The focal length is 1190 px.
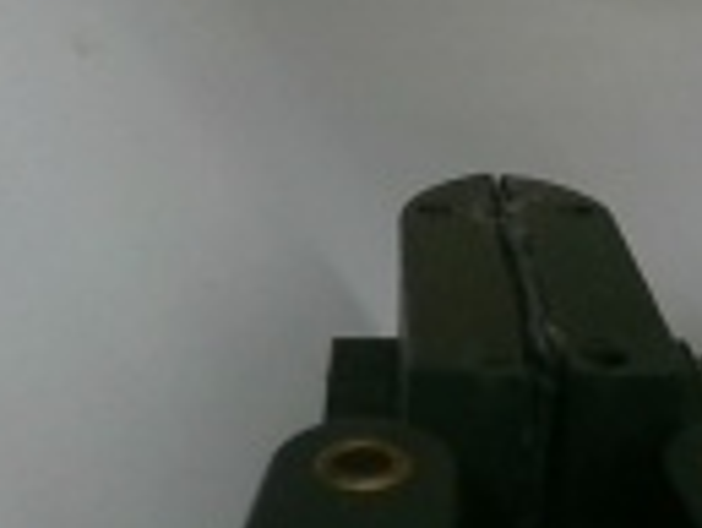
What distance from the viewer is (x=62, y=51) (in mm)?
129

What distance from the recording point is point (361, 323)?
0.123 m

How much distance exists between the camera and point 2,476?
11.3cm

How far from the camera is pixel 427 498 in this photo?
0.220ft

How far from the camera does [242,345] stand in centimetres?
12.1

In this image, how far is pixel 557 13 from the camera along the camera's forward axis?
140 mm

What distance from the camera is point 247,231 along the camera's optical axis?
125 millimetres

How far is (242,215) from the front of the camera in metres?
0.125

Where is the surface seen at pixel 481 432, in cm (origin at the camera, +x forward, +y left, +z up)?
(7.5, -0.8, -1.1)

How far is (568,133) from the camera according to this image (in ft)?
0.441

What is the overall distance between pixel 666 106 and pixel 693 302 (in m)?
0.024

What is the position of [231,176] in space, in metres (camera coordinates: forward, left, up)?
(0.127, 0.013, 0.009)

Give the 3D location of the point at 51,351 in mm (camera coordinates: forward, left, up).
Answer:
(118, 29, -8)
